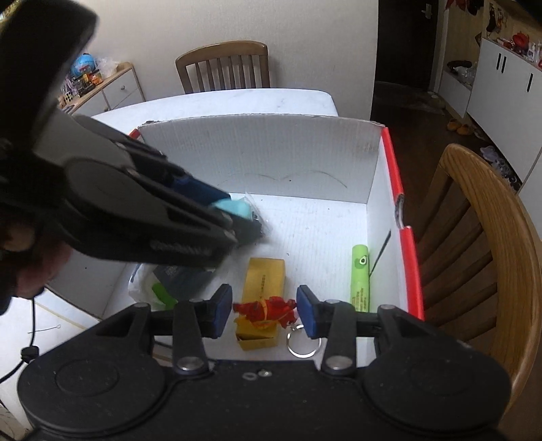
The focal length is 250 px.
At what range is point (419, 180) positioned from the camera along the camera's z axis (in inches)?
52.87

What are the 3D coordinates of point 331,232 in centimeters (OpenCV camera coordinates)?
(7.1, 0.1, 26.7)

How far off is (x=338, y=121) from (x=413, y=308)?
17.7 cm

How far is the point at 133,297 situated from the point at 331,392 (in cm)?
19.5

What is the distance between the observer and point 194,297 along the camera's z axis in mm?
235

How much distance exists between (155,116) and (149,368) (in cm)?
61.4

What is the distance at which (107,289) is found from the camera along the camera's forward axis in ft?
0.780

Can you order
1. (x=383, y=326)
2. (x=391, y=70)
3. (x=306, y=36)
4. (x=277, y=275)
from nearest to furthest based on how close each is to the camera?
(x=383, y=326), (x=277, y=275), (x=306, y=36), (x=391, y=70)

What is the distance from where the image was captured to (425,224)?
18.89 inches

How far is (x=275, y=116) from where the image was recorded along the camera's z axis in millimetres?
227

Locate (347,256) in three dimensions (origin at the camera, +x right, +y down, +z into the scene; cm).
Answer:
(8.3, 2.5, 24.8)

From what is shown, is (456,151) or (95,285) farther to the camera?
(456,151)

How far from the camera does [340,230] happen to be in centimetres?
26.7

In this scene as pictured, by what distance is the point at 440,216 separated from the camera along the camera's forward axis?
439 millimetres

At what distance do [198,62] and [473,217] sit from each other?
1.256 metres

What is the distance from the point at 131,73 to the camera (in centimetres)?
105.8

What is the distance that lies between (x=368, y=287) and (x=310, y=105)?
0.392 meters

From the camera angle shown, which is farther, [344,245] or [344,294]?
[344,245]

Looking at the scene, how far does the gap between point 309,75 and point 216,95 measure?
768 mm

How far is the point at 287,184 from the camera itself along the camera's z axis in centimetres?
29.1

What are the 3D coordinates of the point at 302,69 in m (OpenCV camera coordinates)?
(0.181, -0.795, 1.047)

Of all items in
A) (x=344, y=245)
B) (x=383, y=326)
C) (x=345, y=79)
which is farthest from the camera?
(x=345, y=79)
